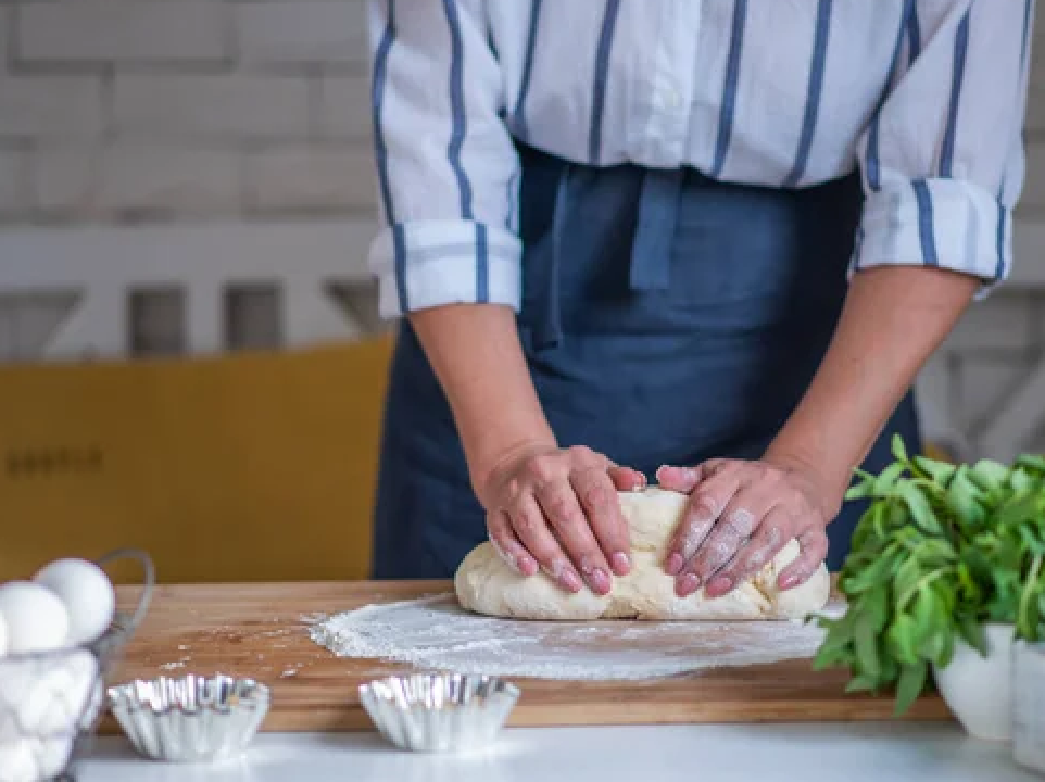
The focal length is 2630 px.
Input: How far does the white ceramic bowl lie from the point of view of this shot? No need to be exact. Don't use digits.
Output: One hundred forty-nine centimetres
